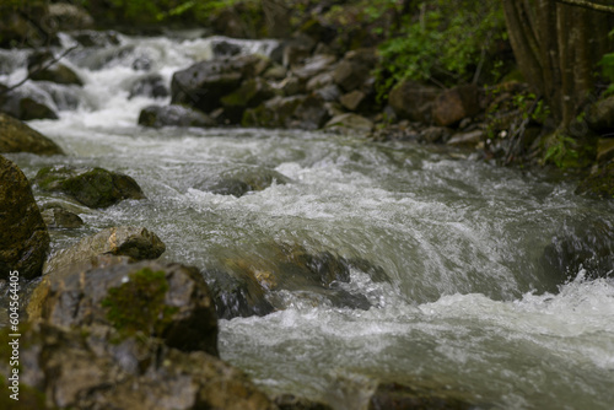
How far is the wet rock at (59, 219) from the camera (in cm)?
441.0
